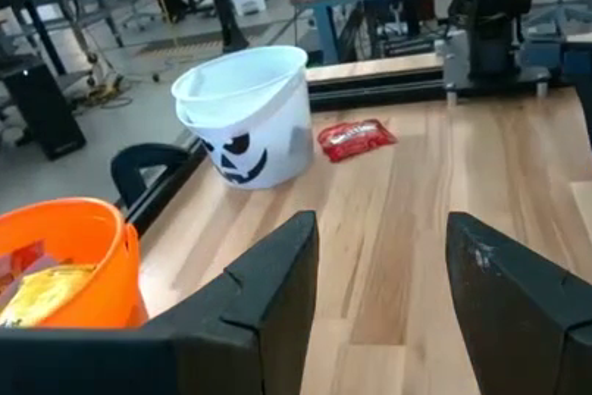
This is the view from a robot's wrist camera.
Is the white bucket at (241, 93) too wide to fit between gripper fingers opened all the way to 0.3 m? No
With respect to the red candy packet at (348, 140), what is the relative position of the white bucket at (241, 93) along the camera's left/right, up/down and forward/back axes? 0.102 m left, 0.041 m up, 0.105 m back
